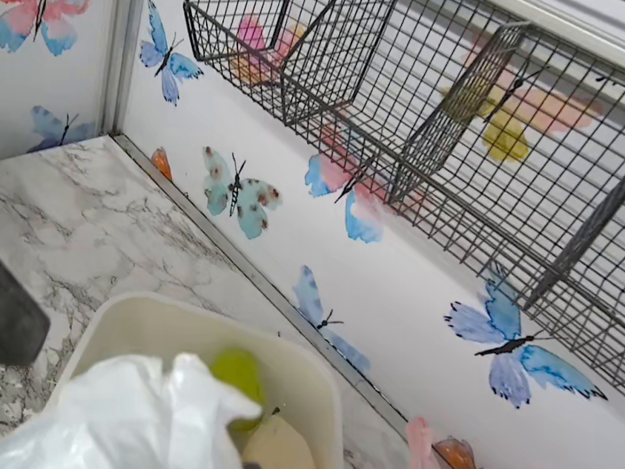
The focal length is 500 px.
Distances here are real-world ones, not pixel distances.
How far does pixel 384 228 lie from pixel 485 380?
0.572 ft

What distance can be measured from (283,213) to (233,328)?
0.19 meters

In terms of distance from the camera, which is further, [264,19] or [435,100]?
[264,19]

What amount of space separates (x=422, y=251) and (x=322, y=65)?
8.35 inches

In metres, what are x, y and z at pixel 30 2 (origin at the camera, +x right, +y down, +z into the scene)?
(-0.367, -0.284, 0.583)

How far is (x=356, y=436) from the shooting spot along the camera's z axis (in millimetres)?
561

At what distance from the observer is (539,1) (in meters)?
0.42

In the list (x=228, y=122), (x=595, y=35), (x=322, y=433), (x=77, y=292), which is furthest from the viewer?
(x=228, y=122)

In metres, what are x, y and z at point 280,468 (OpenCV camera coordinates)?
(-0.030, 0.181, 0.425)

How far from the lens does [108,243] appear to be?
60.0 cm

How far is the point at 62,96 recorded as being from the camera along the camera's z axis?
27.50 inches

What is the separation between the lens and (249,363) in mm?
487

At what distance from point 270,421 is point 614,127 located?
352mm

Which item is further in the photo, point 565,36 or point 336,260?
point 336,260

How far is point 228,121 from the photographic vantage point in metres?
0.66

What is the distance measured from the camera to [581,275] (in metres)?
0.46

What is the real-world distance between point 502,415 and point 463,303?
11.3cm

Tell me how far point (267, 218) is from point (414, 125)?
0.24 meters

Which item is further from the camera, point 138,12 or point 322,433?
point 138,12

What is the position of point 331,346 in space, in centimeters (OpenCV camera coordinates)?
(1.9, 13.0, 64.5)

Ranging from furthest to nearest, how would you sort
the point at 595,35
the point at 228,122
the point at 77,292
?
the point at 228,122 > the point at 77,292 > the point at 595,35

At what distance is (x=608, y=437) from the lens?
511mm

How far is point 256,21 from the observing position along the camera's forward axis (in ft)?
1.91
